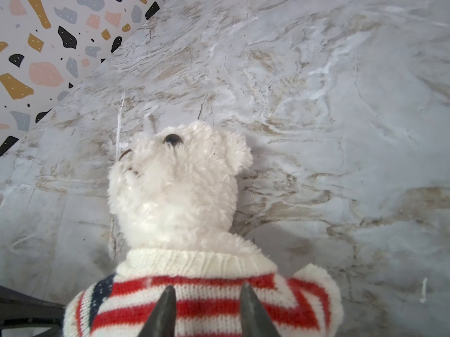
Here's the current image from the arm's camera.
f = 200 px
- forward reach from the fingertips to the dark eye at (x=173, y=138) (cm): 10.9
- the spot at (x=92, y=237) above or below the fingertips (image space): above
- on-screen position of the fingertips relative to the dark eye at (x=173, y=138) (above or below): below
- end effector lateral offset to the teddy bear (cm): 2.4 to the left
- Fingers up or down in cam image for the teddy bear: up
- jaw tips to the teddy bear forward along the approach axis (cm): 7.6
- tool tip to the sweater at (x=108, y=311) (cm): 5.6
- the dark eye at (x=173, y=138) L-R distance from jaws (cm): 2.7 to the left
